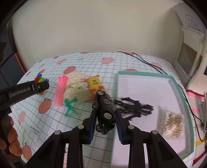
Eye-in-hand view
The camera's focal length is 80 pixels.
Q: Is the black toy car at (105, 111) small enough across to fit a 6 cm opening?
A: yes
